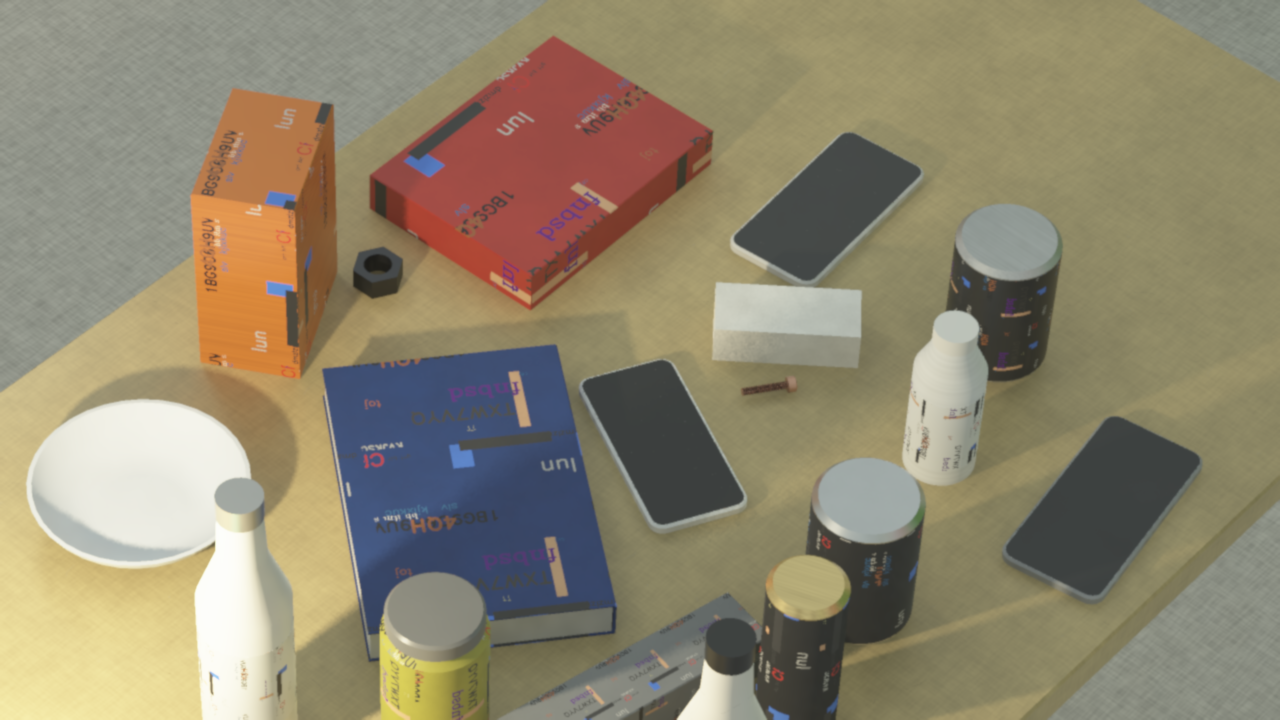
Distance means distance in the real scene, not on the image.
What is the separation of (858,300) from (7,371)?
120.3cm

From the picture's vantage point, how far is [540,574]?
2696 mm

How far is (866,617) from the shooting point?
8.779 feet

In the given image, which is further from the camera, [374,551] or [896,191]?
[896,191]

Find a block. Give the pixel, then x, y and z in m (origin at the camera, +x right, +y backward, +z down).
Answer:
[787, 325], at (0.103, -2.858, -0.024)

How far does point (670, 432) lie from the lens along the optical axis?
2815 millimetres

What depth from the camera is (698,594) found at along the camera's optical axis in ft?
8.95

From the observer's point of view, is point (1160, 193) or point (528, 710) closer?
point (528, 710)

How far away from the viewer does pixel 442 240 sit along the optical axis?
2.92m

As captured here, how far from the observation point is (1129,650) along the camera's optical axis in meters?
3.64

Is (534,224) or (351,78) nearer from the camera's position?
(534,224)

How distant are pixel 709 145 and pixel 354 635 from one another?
51.2cm

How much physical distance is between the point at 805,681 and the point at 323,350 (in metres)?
0.48

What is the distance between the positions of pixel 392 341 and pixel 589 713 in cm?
38.7

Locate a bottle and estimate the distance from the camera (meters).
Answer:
(946, 402), 2.742 meters

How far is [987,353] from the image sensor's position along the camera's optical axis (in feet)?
9.34

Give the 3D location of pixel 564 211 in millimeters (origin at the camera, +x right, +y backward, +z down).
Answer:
(-54, -2922, -106)

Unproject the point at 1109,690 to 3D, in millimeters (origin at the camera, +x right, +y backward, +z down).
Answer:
(413, -3608, 291)

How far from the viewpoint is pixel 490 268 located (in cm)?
290.4
